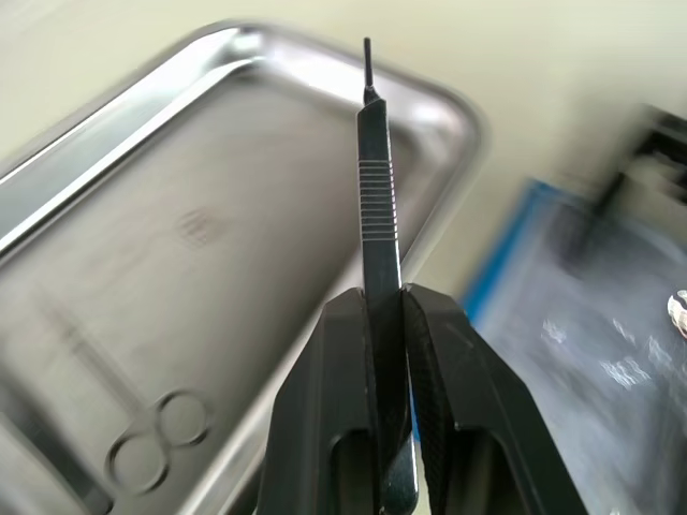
**Is point (158, 387) nearer than 11 in to the camera or not?
[a] No [b] Yes**
b

**Please determine whether point (160, 475) is closer to the camera than point (25, 215).
[a] Yes [b] No**
a

**In this picture, how far from the camera is point (313, 339)?
[a] 2.9 in [b] 1.4 in [c] 5.9 in**
a

**In this picture, how far from the camera is point (511, 223)?
[a] 8.9 in [b] 16.6 in**
a

**Camera distance of point (149, 318)?
[a] 14.3 in [b] 8.2 in**
b

